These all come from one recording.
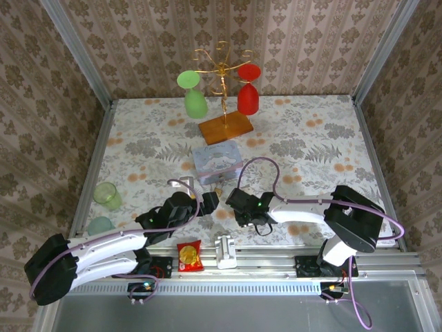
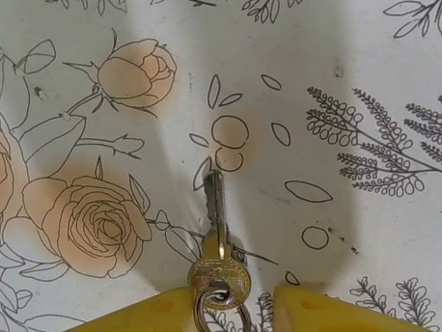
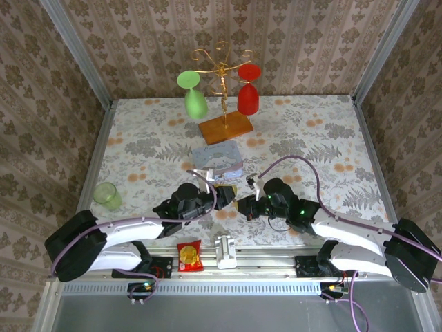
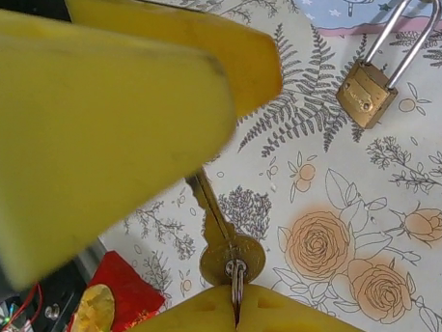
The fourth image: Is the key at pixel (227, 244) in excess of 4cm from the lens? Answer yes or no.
yes
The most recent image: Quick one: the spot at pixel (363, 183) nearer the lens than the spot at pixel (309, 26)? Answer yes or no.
yes
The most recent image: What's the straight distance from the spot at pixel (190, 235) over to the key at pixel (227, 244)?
approximately 18.8cm
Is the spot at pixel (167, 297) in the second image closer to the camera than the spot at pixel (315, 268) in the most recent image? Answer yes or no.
yes
